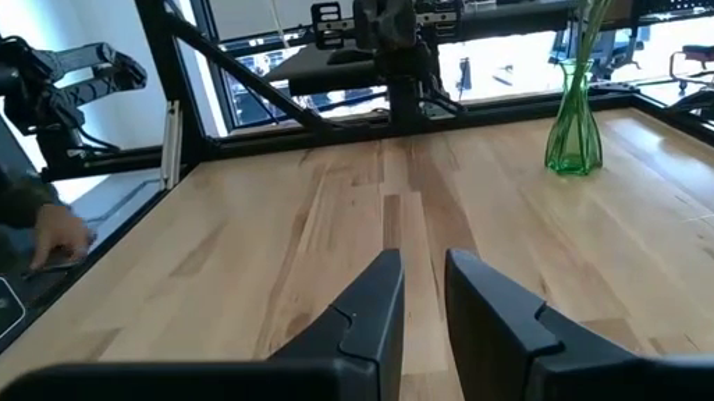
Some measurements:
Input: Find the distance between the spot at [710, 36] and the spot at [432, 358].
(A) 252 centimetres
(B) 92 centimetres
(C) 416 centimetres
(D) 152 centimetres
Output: C
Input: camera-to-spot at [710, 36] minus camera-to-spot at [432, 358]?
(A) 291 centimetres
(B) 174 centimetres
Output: A
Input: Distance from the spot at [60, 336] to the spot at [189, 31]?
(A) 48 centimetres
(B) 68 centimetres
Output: A
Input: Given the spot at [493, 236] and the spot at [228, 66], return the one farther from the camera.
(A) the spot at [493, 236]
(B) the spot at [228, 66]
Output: B
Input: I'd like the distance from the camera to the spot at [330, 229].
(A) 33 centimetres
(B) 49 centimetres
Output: B
